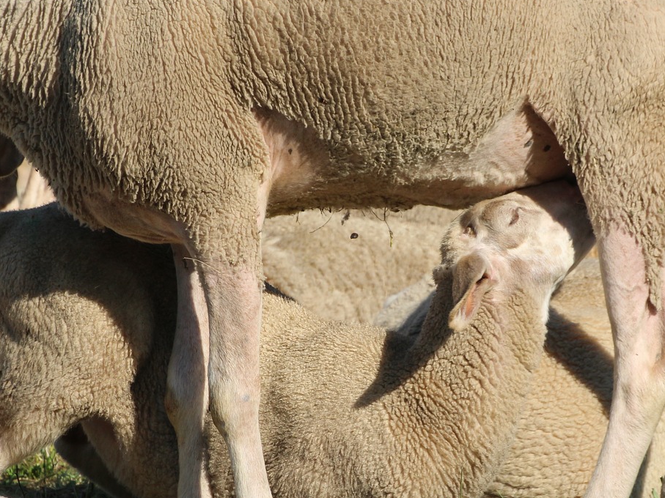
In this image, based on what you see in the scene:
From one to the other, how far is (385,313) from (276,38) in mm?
3158

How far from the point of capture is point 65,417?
23.1 feet

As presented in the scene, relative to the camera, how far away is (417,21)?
6.35 meters

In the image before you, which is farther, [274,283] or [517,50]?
[274,283]

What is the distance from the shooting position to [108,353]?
23.3ft

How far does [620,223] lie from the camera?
6694mm

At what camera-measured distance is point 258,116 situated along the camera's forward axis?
6582 millimetres

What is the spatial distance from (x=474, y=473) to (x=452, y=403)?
0.22 metres

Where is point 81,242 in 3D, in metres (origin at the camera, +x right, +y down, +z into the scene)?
(-0.82, -0.02, 7.40)

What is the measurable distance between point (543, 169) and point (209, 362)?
1233mm

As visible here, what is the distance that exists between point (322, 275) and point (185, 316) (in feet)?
9.97

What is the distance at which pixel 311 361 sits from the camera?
7.17 m

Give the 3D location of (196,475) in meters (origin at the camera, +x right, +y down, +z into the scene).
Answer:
(-0.42, 0.70, 7.00)

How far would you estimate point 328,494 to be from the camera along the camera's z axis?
21.8 feet

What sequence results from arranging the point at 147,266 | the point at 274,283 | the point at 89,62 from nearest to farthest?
the point at 89,62 → the point at 147,266 → the point at 274,283

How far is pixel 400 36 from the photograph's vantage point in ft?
20.8

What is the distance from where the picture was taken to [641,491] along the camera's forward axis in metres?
7.32

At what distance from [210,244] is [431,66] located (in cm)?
82

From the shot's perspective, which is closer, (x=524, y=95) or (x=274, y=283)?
(x=524, y=95)

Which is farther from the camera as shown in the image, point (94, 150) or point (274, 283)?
point (274, 283)

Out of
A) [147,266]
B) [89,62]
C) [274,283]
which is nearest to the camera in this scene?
[89,62]

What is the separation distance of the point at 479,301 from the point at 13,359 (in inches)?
60.8

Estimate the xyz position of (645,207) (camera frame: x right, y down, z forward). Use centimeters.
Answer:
(92, -12, 668)
